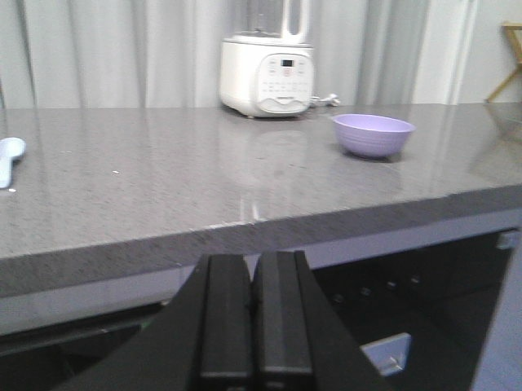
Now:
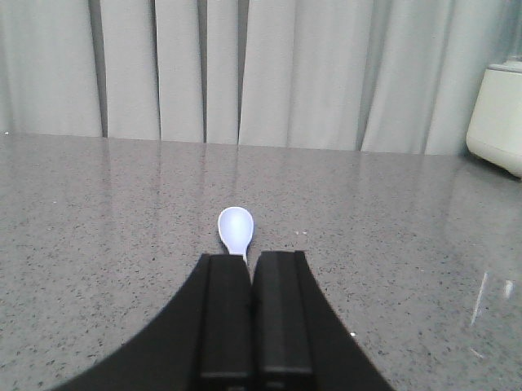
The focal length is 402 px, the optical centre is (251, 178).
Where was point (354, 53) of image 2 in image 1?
[124, 30]
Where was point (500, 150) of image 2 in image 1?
[232, 97]
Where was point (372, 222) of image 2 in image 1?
[125, 143]
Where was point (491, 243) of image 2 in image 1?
[199, 146]
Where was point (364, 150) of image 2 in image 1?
[147, 107]
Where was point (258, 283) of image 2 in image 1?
on the gripper
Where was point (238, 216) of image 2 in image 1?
[14, 141]
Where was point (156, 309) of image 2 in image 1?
out of view
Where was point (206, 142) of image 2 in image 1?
[5, 107]
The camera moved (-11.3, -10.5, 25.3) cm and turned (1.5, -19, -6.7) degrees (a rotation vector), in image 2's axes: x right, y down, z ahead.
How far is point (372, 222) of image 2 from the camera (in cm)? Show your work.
In image 1: (125, 143)
Lens distortion: small
Corrected for the turn = (125, 143) rotated by (-1.5, 19, 6.7) degrees = (266, 149)
Disparity in x = 266 - 372 = -106 px
Pixels from centre = 266 - 251 = 15 px
Depth = (focal length · move right - pixels from centre · move ahead) / disparity = (402 · (-11.3) - 15 · 25.3) / (-106) = (-4542.6 - 379.5) / (-106) = -4922.1 / (-106) = 46.4 cm
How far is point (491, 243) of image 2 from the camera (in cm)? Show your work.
In image 1: (199, 146)
Lens distortion: small
Corrected for the turn = (199, 146) rotated by (-1.5, 19, 6.7) degrees = (337, 158)
Disparity in x = 337 - 491 = -154 px
Pixels from centre = 337 - 251 = 86 px
Depth = (focal length · move right - pixels from centre · move ahead) / disparity = (402 · (-11.3) - 86 · 25.3) / (-154) = (-4542.6 - 2175.8) / (-154) = -6718.4 / (-154) = 43.6 cm
